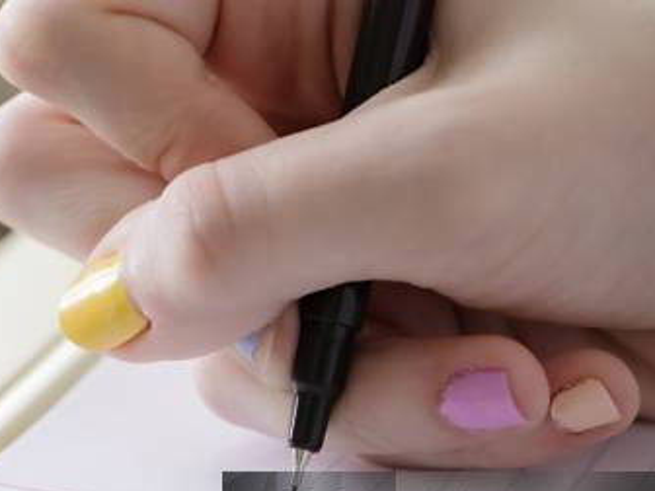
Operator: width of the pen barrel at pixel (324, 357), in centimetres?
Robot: 0.8 centimeters.
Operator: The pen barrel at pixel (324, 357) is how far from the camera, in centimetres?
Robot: 38.7 centimeters.
